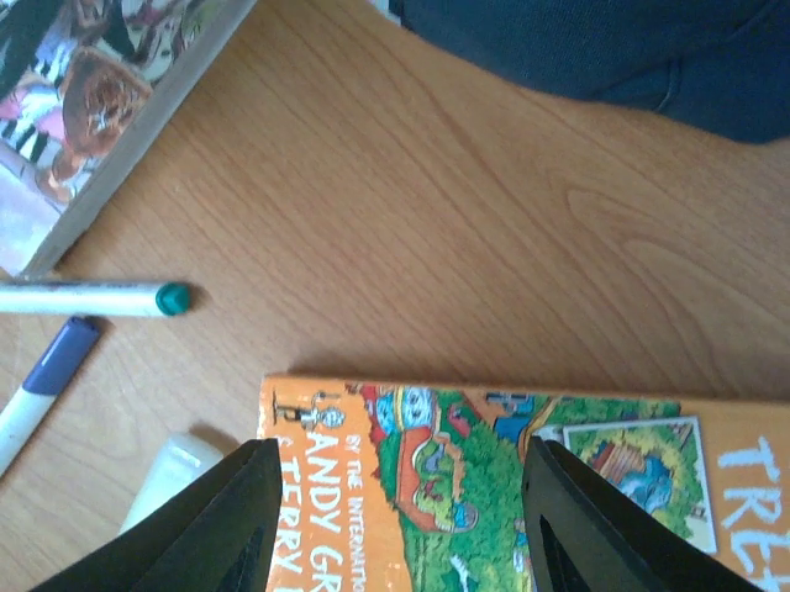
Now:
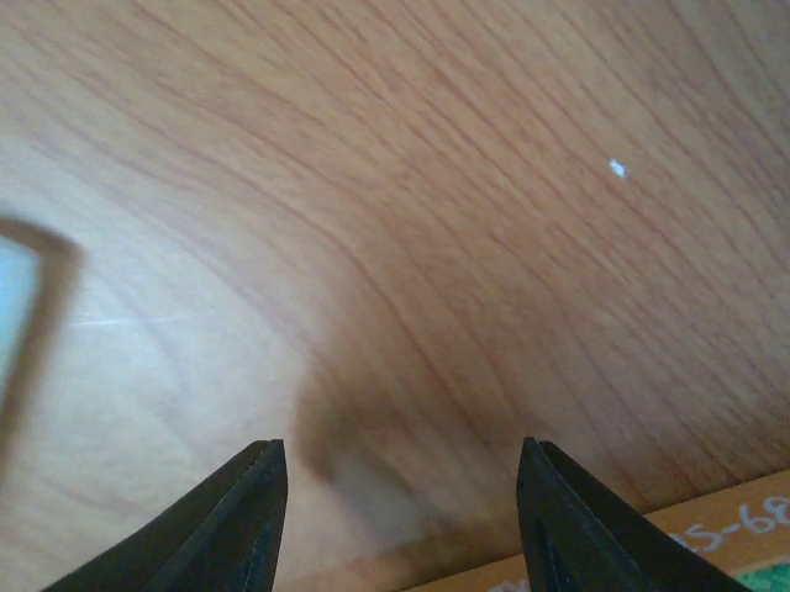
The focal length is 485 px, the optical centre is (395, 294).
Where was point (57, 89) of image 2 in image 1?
[243, 360]
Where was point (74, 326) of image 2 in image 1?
hidden
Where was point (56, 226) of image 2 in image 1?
[231, 433]
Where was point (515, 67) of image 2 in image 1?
[491, 362]
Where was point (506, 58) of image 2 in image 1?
[486, 357]
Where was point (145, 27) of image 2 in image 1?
[293, 332]
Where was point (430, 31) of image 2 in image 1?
[445, 341]
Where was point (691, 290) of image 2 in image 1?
hidden
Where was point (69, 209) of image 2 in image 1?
[240, 424]
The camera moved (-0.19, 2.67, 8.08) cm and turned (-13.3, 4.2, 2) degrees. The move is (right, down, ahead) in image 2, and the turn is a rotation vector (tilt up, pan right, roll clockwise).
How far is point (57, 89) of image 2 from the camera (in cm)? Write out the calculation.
In image 1: (243, 360)
Lens distortion: small
With the camera's turn undone = (243, 360) rotated by (13.3, -4.2, -2) degrees = (204, 253)
Parallax in y = 253 - 89 = 164 px
Pixels from centre = 253 - 294 = -41 px
Depth = (focal length * move down - pixels from centre * move ahead) / parallax = (485 * 2.67 - (-41) * 8.08) / 164 = (1294.95 - (-331.28)) / 164 = 1626.23 / 164 = 9.9 cm
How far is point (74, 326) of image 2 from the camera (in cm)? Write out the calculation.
In image 1: hidden, so can't triangulate
Depth by eye ~ 10.4 cm
